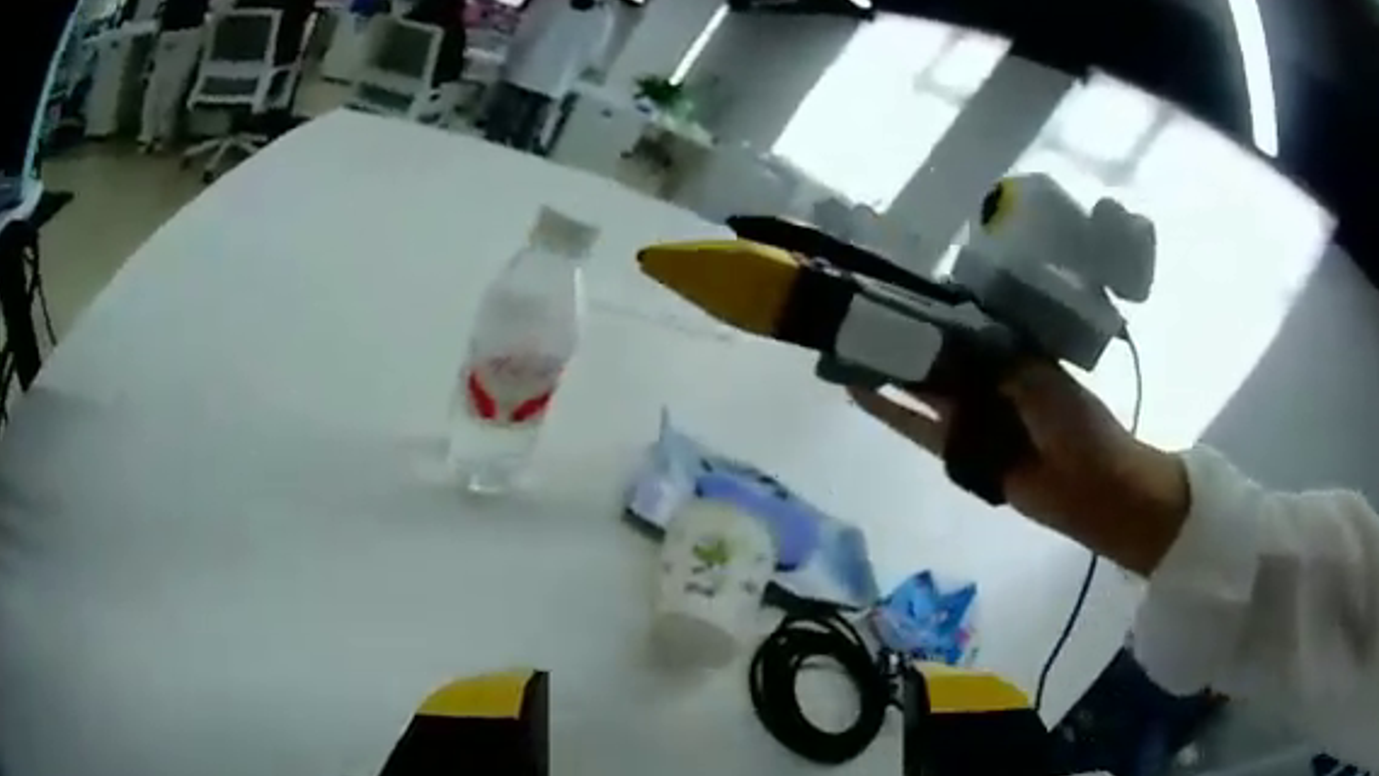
30 millimeters wide hole, the small cup pass or not
Answer:
No.
Tell me how far into the scene the small cup sits, measured from the camera. [millimeters] Number only.
Answer:
284
